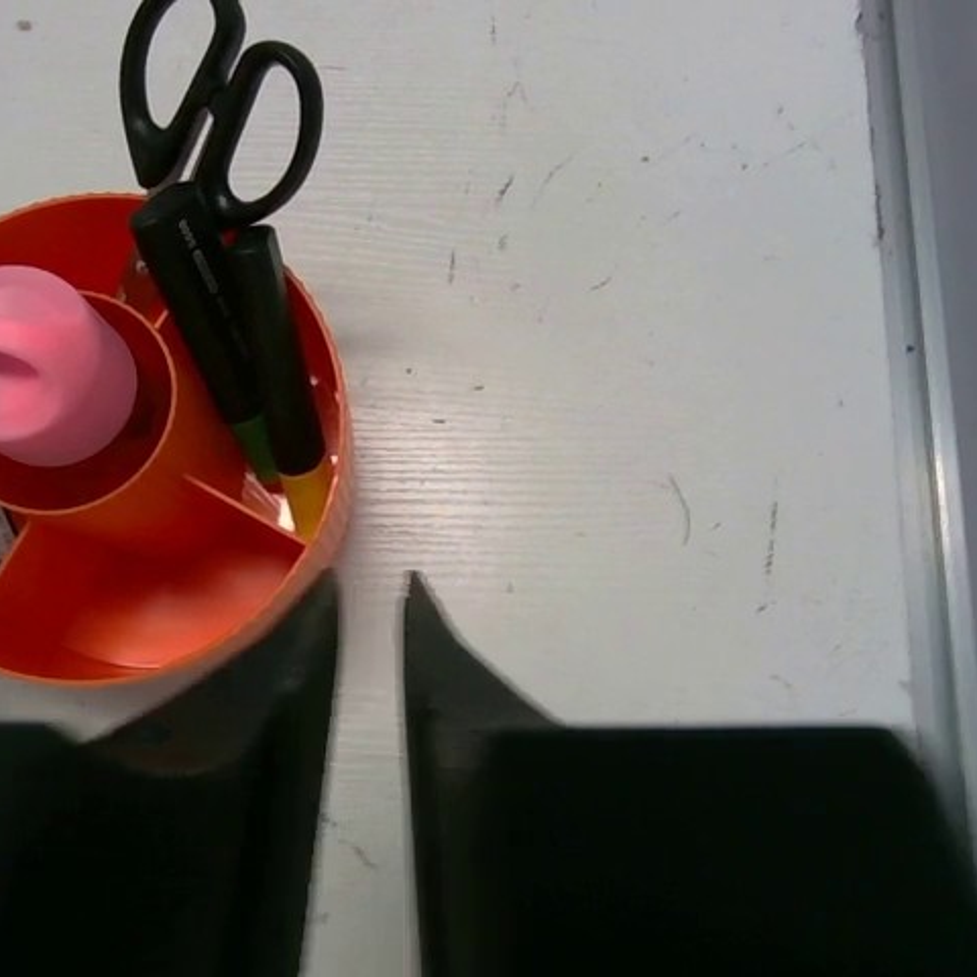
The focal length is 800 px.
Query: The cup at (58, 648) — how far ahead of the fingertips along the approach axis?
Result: 4.4 cm forward.
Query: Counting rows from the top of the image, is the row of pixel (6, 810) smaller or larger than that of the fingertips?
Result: The row number is larger for pixel (6, 810).
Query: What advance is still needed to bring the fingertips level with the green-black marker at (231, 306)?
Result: About 11.1 cm.
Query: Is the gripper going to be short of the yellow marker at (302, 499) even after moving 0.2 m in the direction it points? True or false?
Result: false
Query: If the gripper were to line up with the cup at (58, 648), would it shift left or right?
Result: Left for the cup at (58, 648).
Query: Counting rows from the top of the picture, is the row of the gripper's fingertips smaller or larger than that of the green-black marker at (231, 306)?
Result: The row number is larger for the gripper's fingertips.
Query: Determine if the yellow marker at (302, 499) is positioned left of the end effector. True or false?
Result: true
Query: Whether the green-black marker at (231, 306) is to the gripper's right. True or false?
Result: false
